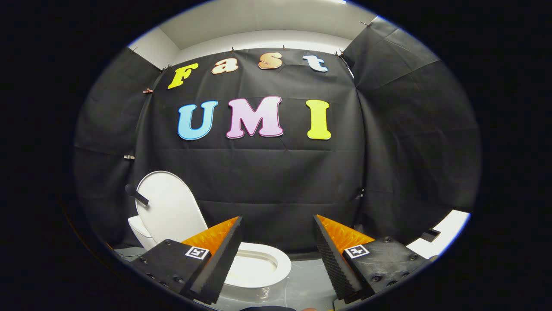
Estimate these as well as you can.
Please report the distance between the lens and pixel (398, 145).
around 61.7 centimetres

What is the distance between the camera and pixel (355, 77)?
around 85.5 centimetres

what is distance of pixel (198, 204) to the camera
around 80.6 centimetres

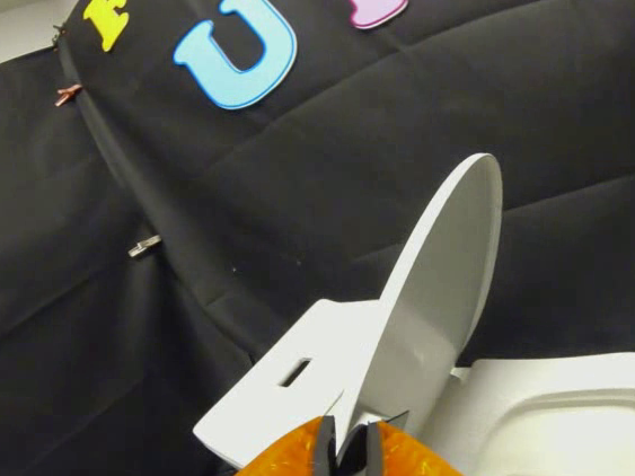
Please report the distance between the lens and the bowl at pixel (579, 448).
around 34.7 centimetres

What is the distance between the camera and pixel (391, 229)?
around 78.9 centimetres

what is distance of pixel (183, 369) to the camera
around 110.7 centimetres

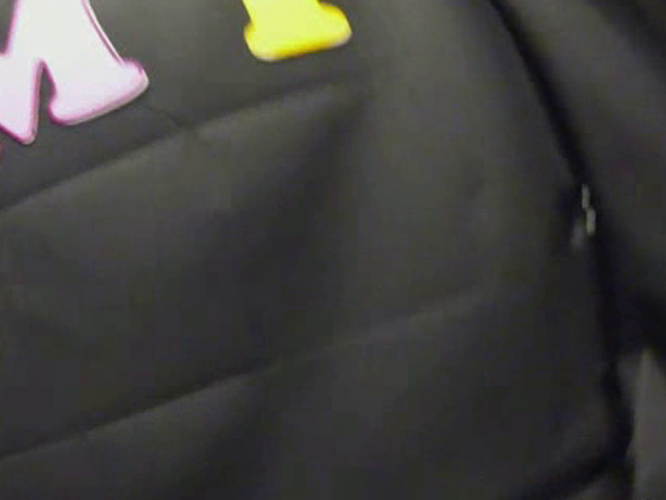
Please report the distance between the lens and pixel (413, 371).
around 74.4 centimetres

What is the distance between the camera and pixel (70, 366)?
around 64.4 centimetres

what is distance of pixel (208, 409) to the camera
around 68.3 centimetres

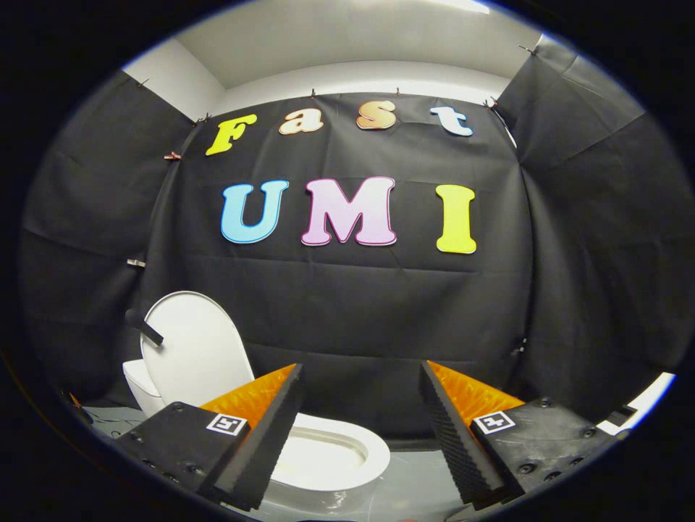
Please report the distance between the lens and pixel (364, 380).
around 78.3 centimetres

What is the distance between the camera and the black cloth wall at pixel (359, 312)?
around 82.9 centimetres

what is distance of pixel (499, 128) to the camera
around 88.5 centimetres

